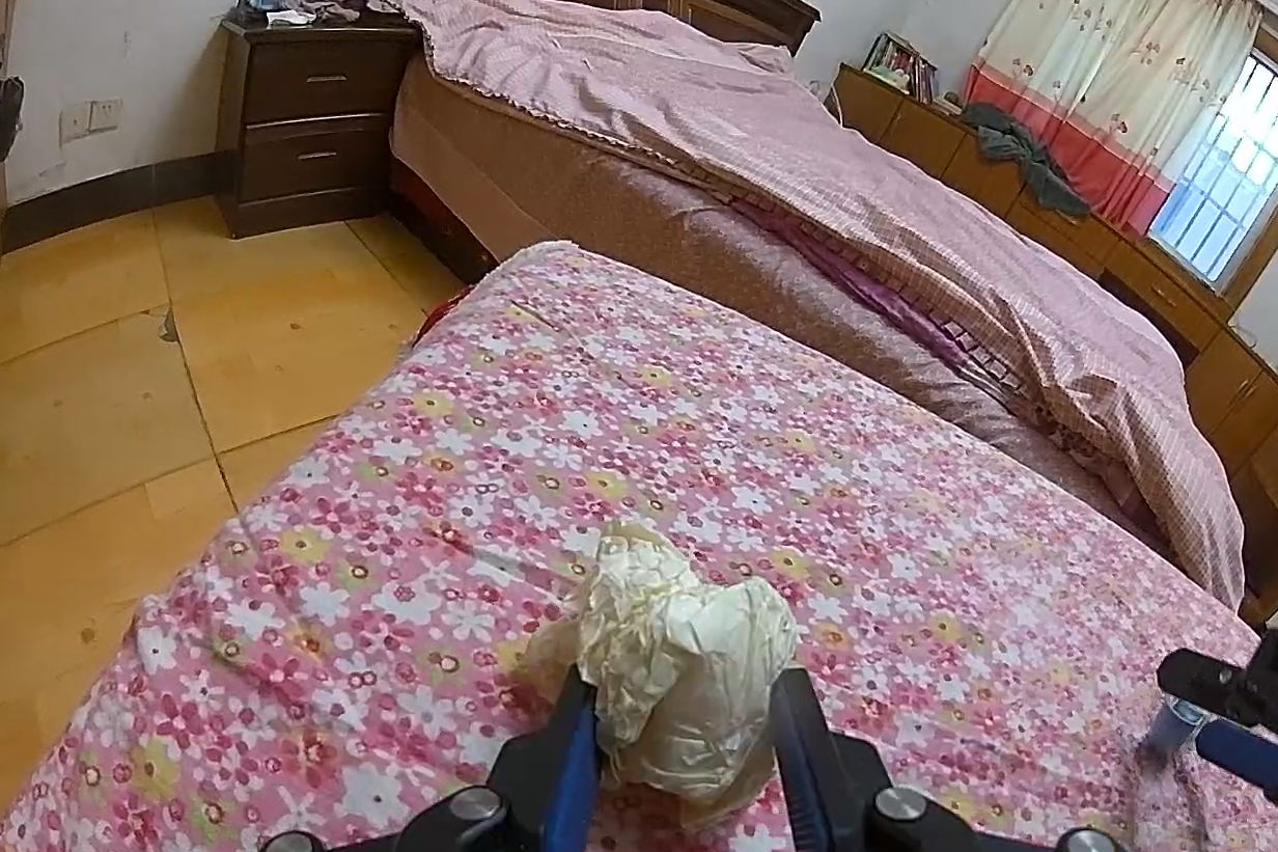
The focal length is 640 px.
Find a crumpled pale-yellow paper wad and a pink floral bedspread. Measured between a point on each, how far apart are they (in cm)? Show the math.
Crumpled pale-yellow paper wad: at (679, 664), depth: about 10.9 cm
Pink floral bedspread: at (373, 664), depth: about 12.1 cm
Gap across the image: about 6.6 cm
Depth gap = 12.1 - 10.9 = 1.2 cm
Distance = sqrt(gap across the image^2 + depth gap^2) = sqrt(6.6^2 + 1.2^2) = 6.7 cm
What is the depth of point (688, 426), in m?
0.23
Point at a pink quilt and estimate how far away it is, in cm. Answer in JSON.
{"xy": [809, 177], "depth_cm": 87.2}
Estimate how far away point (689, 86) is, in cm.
132.0
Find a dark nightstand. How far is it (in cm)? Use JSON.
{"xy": [311, 125], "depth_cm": 102.3}
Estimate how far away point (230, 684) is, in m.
0.10
